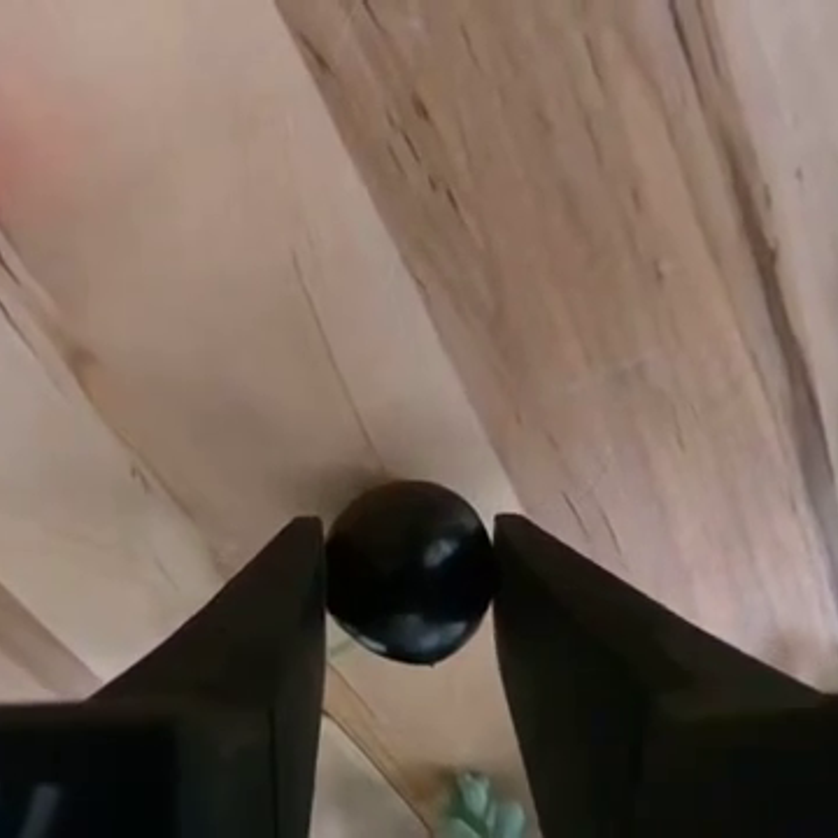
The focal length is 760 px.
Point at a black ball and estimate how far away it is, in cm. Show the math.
Position in the image: (410, 557)
Edges: (412, 483), (412, 662)
Apparent size = 662 - 483 = 179 px
Actual size ≈ 2.4 cm
Depth = focal length * actual size / apparent size = 760 * 2.4 / 179 = 10.2 cm
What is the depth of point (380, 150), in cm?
9.2
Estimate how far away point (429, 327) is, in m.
0.105
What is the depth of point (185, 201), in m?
0.096
